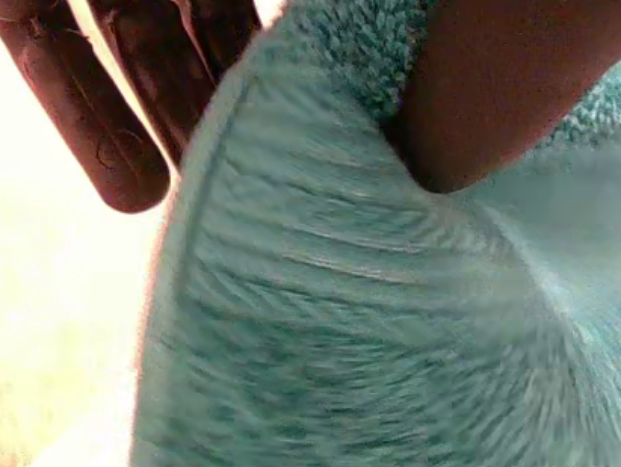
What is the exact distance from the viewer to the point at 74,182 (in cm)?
67.2

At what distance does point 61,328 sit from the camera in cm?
68.9

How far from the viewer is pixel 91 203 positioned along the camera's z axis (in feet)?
2.244

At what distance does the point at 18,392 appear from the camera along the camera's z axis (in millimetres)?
675

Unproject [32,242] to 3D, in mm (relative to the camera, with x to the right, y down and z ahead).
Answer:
(-315, 10, 658)

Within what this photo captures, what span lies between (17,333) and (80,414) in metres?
0.130

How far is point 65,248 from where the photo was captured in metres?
0.677

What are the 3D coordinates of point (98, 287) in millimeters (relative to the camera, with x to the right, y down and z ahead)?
(-254, 65, 703)

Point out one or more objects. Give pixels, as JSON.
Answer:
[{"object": "towel", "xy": [404, 398]}]

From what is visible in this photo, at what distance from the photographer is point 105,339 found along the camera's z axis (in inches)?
28.22

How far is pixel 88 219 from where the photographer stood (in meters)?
0.685

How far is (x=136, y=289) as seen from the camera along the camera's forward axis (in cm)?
72.6

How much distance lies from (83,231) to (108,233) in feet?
0.092
